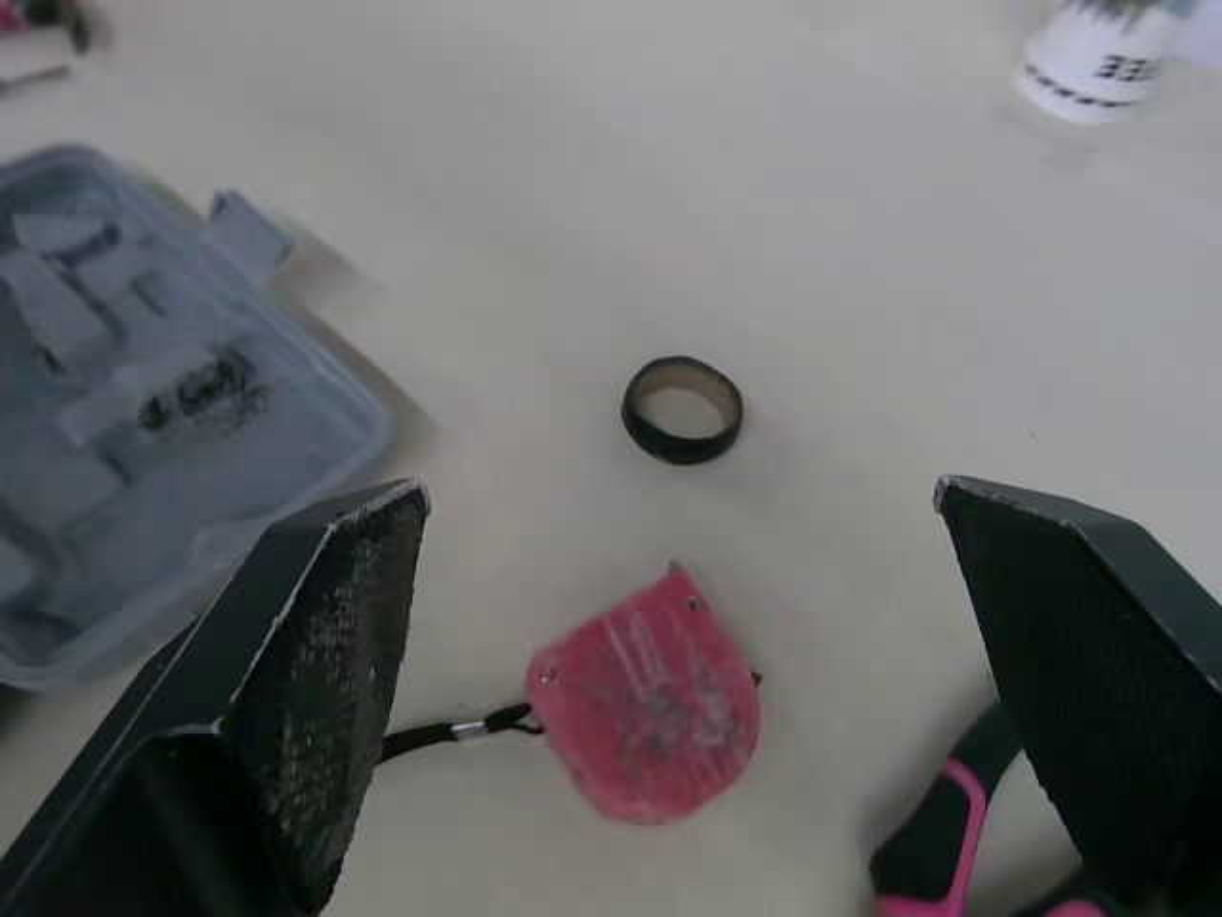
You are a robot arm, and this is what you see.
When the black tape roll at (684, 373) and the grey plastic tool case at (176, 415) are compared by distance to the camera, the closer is the grey plastic tool case.
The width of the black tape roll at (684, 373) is 4.4 cm.
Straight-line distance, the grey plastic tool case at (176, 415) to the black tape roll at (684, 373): 17.6 cm.
